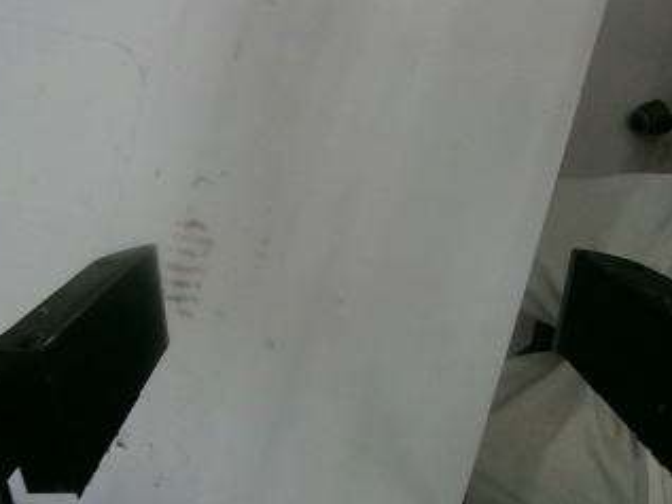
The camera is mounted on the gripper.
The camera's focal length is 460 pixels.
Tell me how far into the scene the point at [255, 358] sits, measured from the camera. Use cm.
about 33.5 cm
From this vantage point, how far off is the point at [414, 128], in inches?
about 12.7 in
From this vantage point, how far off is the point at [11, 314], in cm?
about 34.7 cm
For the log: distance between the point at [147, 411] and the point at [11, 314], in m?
about 0.133 m
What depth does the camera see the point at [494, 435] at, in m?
about 0.451 m
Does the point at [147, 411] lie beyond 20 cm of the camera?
yes
